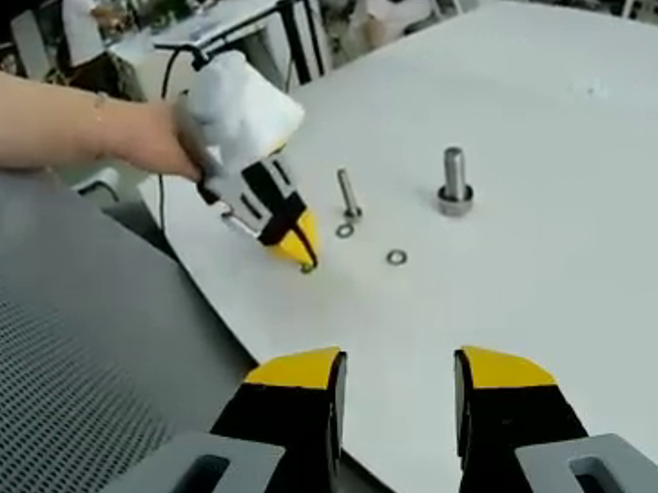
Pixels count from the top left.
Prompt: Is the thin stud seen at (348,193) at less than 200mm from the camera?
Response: no

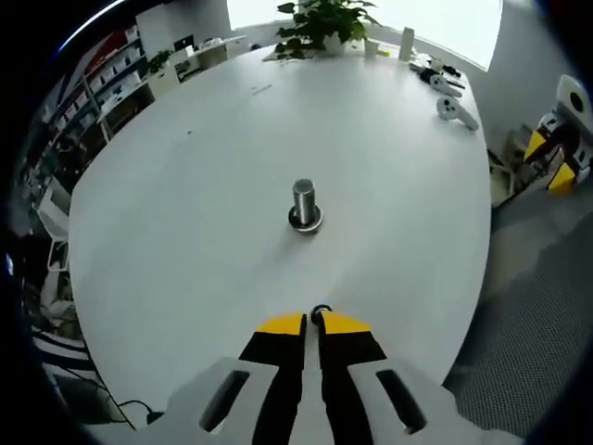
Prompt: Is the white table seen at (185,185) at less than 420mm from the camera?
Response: yes

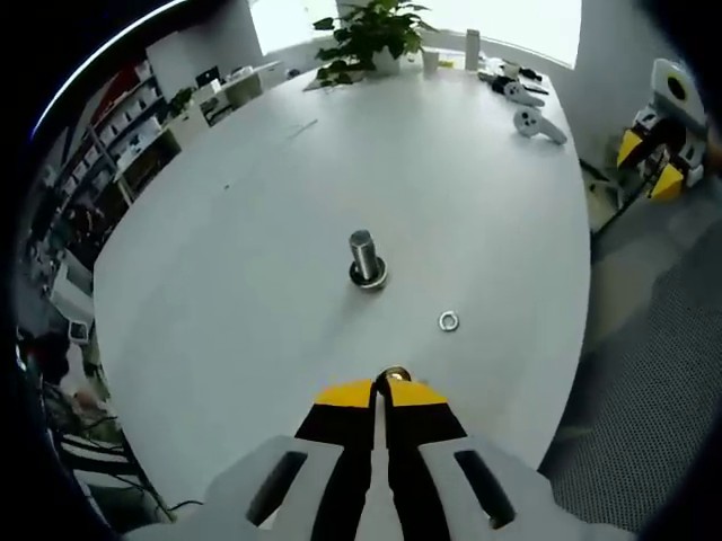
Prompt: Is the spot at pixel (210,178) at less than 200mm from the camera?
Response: no

